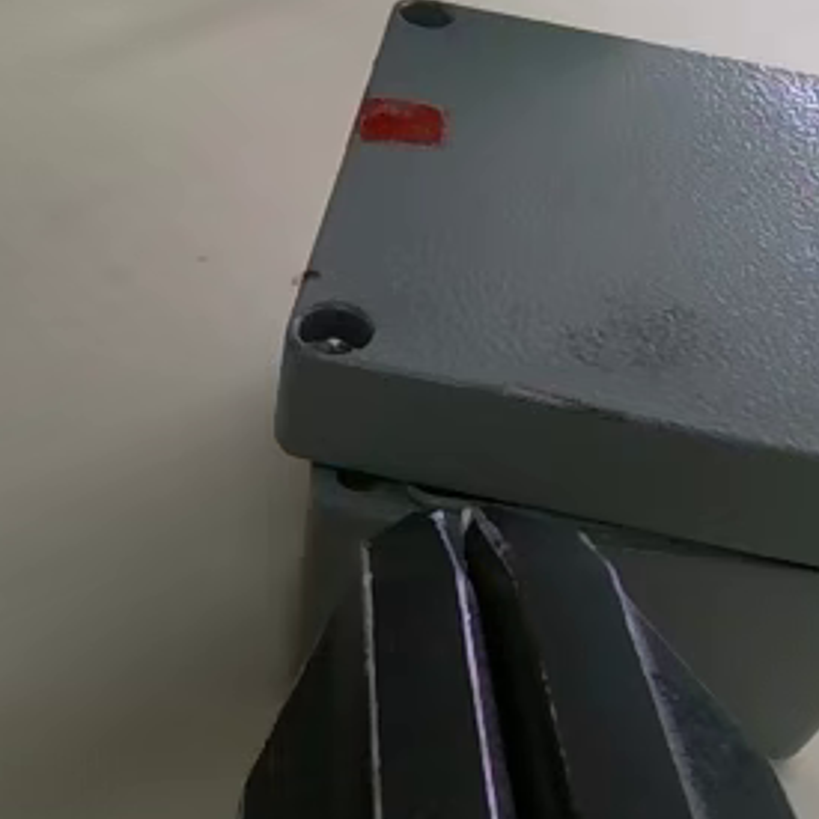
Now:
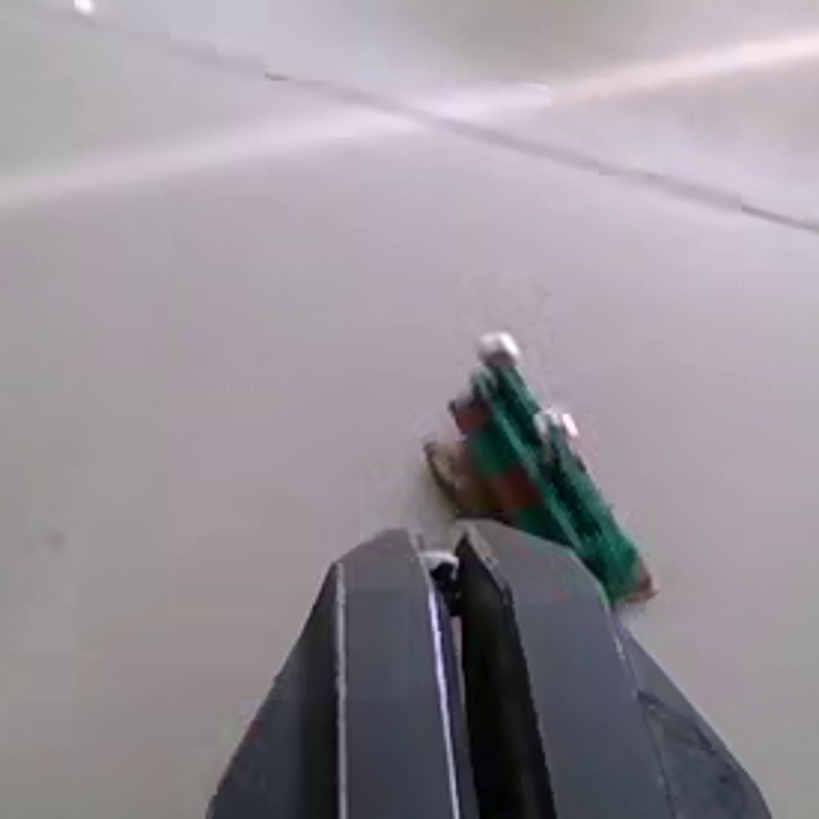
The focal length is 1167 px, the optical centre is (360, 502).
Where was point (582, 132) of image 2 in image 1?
out of view
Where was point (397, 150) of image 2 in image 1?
out of view
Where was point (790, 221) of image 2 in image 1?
out of view
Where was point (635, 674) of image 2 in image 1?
on the gripper
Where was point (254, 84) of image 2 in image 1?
out of view
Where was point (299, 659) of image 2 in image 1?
on the gripper
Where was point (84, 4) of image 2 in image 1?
out of view
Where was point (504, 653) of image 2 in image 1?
on the gripper
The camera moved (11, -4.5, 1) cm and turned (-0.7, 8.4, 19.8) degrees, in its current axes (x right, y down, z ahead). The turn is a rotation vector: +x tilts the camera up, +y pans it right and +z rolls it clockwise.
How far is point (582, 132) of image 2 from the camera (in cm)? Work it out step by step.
In image 1: out of view, so can't triangulate
Depth ≈ 26.2 cm
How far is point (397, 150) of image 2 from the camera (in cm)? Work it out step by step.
In image 1: out of view, so can't triangulate
Depth ≈ 26.0 cm
